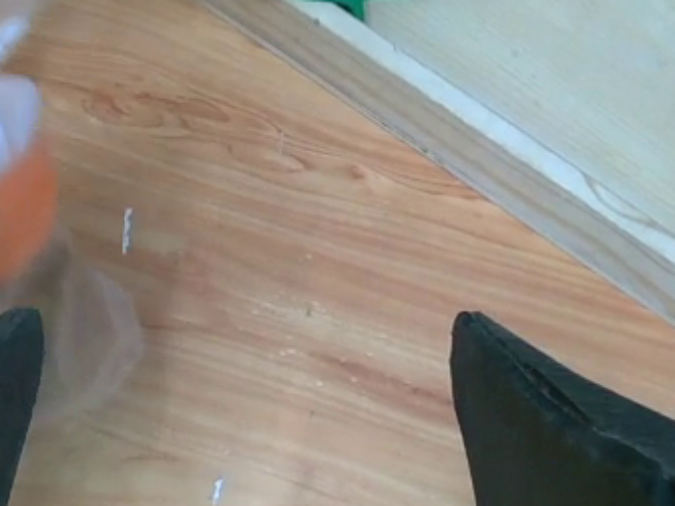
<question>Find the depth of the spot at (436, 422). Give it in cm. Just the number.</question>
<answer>42.9</answer>
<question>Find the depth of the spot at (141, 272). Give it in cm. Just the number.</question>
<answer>41.0</answer>
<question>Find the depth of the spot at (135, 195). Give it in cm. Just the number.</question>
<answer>42.1</answer>
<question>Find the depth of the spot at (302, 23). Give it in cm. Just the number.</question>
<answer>42.8</answer>
